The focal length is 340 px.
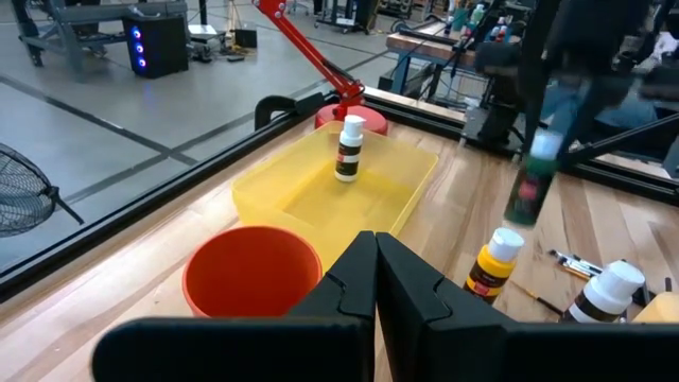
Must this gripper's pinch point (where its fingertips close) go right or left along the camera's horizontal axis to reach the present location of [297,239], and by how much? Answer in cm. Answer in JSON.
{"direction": "left", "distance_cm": 4.3}

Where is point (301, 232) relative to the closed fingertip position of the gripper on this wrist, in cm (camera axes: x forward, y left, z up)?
(24.2, 5.1, -2.0)

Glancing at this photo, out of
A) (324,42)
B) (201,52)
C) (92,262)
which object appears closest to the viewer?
(92,262)

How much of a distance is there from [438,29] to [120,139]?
2036 millimetres

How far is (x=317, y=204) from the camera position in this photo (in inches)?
19.13

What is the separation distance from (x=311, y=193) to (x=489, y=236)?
259 mm

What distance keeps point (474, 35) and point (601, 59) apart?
1.539 meters

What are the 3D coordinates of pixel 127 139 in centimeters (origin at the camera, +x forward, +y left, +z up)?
(215.7, 135.3, 34.7)

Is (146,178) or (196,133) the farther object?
(196,133)

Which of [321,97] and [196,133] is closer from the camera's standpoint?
[321,97]

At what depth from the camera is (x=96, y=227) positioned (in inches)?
14.81

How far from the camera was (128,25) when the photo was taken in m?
2.831

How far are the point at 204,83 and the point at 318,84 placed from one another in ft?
3.618

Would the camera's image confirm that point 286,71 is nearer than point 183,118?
No

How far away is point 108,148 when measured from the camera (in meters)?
2.047

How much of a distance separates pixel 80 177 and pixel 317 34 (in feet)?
12.799

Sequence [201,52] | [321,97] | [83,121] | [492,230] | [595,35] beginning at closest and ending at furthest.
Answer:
[595,35], [492,230], [321,97], [83,121], [201,52]

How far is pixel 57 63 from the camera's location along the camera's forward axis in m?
3.055

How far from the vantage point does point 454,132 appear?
727 millimetres

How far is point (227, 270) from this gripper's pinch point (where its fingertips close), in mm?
179

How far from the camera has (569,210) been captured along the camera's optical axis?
1.820 ft

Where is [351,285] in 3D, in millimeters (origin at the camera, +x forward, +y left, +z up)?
(70, -2, -19)

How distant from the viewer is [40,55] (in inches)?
118.93

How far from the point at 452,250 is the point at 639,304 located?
0.722 ft

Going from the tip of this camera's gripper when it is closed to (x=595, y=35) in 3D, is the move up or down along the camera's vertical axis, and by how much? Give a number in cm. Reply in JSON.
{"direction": "up", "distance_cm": 14.8}

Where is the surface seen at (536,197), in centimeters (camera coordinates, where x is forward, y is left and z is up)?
(35.4, -20.1, -0.4)

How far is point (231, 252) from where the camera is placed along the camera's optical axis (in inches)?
10.00
